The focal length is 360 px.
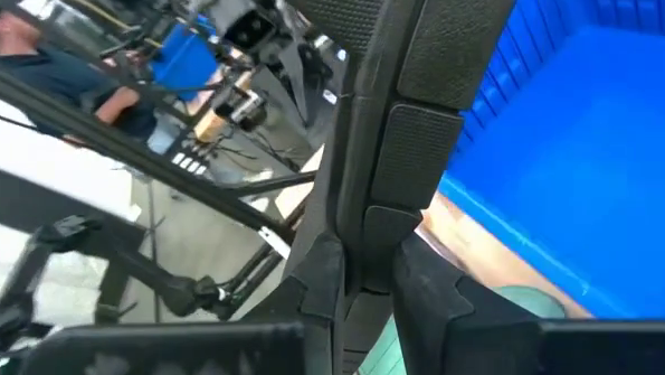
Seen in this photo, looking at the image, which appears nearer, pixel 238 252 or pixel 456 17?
pixel 456 17

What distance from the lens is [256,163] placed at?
2027 mm

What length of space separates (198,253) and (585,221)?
2.82m

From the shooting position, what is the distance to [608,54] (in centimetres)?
58.8

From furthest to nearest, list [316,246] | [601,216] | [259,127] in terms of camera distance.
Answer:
[601,216]
[259,127]
[316,246]

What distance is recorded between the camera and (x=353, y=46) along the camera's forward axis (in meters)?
0.08

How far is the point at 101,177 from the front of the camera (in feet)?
11.96

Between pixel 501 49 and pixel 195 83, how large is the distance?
1.93m

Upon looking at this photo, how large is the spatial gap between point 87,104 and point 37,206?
74.80 inches

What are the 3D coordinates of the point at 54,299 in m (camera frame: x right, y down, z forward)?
(-2.127, 0.855, 2.809)

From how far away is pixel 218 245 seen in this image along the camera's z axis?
108.29 inches

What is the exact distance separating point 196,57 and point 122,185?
2372 millimetres

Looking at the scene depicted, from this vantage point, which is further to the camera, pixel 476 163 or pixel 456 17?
pixel 476 163

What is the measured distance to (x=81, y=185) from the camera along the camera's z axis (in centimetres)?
342.3

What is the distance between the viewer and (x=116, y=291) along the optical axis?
3172 mm

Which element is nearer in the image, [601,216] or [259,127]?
[259,127]

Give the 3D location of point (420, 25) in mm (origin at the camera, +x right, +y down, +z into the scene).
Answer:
(19, -34, 76)

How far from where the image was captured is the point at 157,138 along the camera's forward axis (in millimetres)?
2068

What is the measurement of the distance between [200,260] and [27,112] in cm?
244.7

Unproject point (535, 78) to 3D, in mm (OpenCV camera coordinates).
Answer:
(377, -201, 659)

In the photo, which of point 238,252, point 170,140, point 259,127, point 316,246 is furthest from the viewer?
point 238,252

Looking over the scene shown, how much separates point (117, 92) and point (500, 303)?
2.18 meters

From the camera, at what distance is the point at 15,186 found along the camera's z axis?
3.00 m
